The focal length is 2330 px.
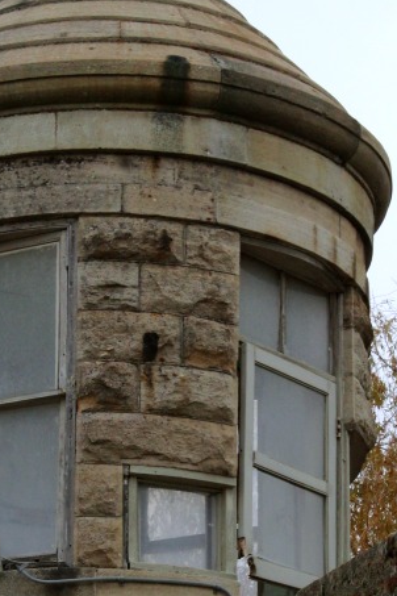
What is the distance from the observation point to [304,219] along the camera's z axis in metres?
9.07

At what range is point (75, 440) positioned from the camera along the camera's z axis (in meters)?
8.44

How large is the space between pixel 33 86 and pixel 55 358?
1.05 metres

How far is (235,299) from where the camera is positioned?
28.6 ft

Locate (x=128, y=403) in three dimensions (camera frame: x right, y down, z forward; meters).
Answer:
(-0.25, 0.38, 8.46)

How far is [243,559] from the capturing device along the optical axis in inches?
336

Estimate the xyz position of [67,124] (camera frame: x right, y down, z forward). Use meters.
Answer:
(-0.49, -0.65, 8.82)

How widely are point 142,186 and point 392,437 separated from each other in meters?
8.32

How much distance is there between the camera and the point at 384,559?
598 centimetres

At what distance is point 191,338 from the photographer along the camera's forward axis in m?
8.60

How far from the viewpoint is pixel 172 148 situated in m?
8.81

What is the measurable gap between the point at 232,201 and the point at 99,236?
1.78ft

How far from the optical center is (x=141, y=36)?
9.01 m

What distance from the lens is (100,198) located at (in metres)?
8.70

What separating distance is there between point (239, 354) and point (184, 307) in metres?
0.34

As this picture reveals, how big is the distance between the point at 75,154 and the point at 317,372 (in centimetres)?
130

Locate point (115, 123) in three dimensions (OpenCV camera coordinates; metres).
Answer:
(-0.31, -0.66, 8.82)

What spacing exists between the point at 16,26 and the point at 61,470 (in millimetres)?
1866
